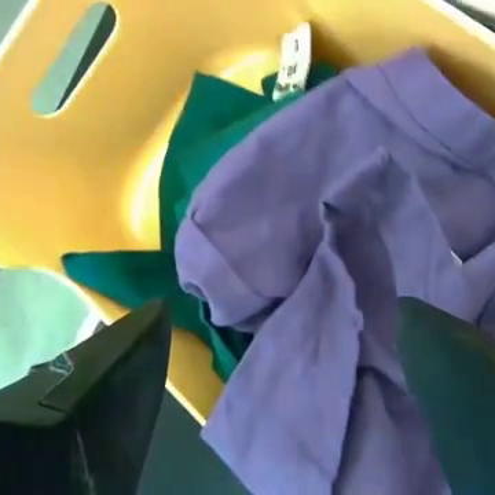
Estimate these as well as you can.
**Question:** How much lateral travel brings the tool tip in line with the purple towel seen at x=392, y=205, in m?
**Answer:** Right by 0.036 m

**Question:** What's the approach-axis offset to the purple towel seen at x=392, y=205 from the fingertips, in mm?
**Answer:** 50 mm

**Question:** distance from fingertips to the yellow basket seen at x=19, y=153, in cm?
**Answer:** 17.8 cm

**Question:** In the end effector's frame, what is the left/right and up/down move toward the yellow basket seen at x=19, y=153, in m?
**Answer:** Left by 0.125 m, up by 0.023 m

